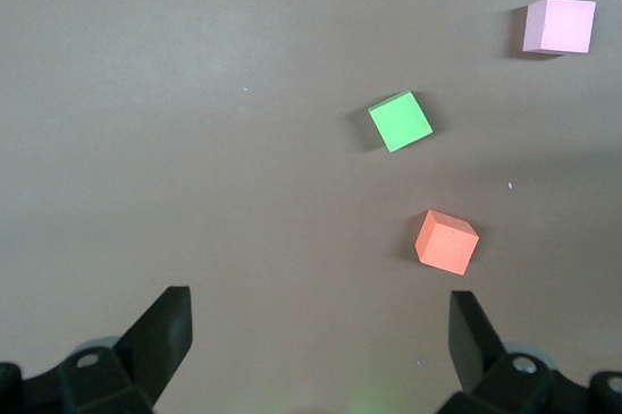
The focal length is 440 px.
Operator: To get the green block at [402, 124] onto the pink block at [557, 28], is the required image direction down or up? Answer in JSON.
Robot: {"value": "up"}
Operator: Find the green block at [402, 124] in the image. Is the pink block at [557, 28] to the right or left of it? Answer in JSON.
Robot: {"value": "right"}
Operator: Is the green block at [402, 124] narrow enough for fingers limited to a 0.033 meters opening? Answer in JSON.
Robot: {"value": false}
